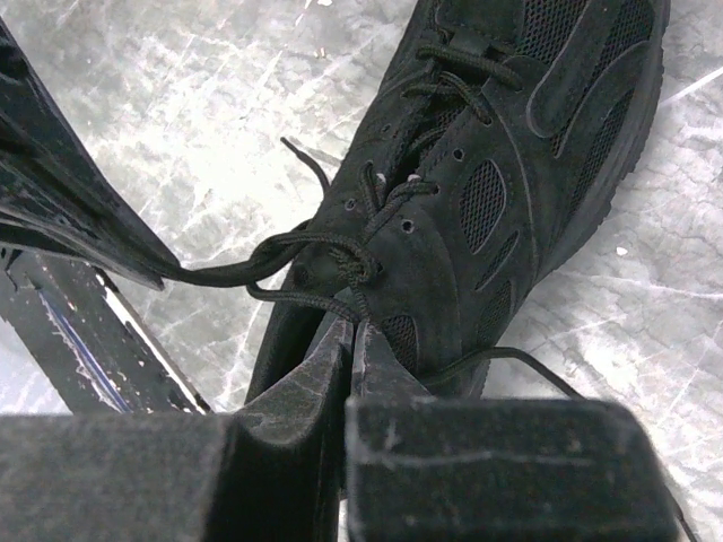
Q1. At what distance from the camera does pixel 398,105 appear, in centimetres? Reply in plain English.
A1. Pixel 398,105 lies at roughly 17.1 cm from the camera.

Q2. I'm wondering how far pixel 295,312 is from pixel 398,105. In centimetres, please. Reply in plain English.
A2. The actual distance between pixel 398,105 and pixel 295,312 is close to 8.0 cm.

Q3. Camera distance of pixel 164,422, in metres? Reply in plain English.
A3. The estimated depth of pixel 164,422 from the camera is 0.035 m.

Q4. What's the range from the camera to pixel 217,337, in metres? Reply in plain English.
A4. Looking through the camera, pixel 217,337 is about 0.332 m away.

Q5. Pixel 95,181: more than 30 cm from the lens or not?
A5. No.

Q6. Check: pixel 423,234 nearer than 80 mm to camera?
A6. No.

